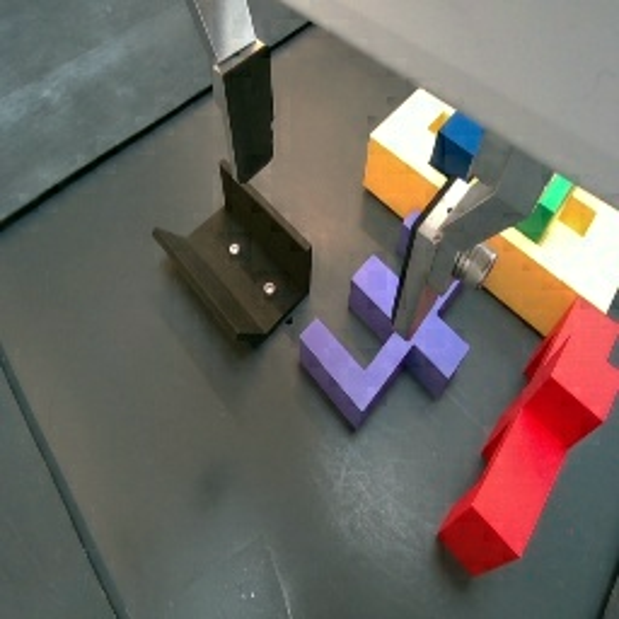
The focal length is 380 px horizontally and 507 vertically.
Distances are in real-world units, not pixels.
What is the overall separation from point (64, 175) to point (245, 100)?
13.93 inches

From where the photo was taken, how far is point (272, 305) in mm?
344

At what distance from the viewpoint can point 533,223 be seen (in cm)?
31.0

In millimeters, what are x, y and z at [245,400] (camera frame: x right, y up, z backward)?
(-47, -56, -311)

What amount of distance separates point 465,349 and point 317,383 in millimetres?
120

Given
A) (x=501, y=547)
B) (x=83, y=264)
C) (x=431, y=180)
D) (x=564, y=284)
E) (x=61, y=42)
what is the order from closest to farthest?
(x=501, y=547) → (x=564, y=284) → (x=431, y=180) → (x=83, y=264) → (x=61, y=42)

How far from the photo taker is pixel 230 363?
326mm

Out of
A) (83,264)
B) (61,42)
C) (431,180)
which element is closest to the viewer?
(431,180)

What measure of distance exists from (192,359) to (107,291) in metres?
0.105

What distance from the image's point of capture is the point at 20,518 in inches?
9.72

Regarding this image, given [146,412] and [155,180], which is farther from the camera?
[155,180]

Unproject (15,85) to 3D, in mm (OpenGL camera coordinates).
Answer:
(-298, 174, -389)

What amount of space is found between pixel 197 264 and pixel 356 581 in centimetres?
23.3

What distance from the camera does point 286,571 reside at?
258mm

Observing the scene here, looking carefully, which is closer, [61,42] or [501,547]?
[501,547]

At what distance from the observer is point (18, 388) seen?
315 millimetres

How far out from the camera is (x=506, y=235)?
1.045 ft

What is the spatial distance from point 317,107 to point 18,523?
435 mm

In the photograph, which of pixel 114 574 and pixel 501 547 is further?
pixel 114 574

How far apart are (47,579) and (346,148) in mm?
406

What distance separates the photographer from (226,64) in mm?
141

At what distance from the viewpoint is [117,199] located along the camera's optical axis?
41.0 cm

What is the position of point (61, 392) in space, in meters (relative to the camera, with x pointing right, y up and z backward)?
(-0.202, -0.053, -0.313)
